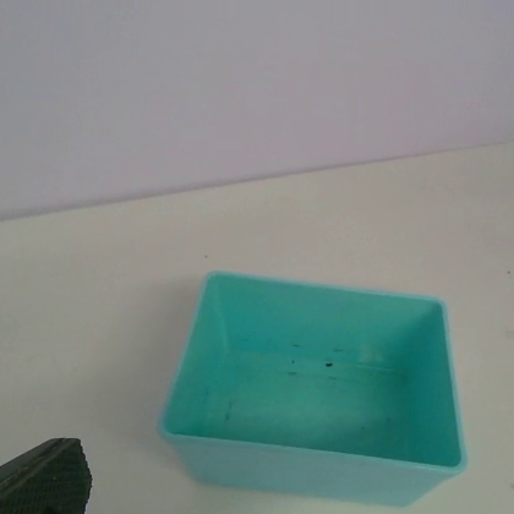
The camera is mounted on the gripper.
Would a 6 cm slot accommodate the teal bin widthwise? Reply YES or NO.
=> NO.
